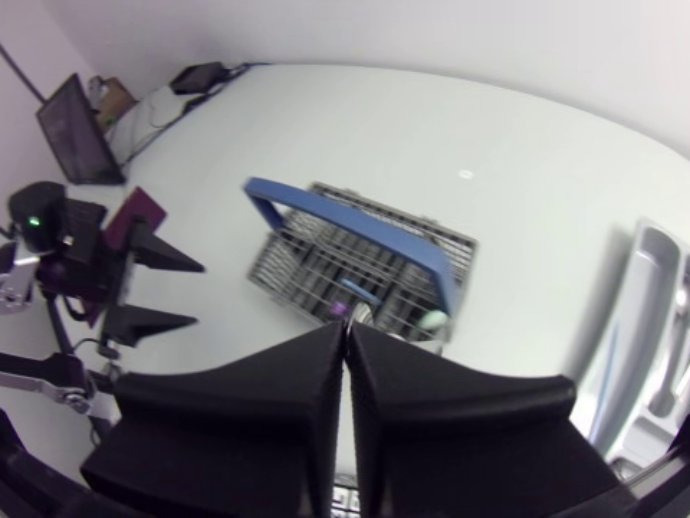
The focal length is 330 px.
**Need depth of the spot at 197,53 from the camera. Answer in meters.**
Looks like 0.987 meters.

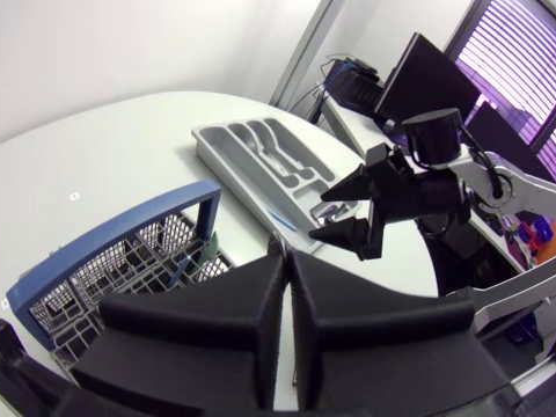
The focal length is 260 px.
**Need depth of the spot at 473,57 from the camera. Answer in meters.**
Looks like 1.401 meters.

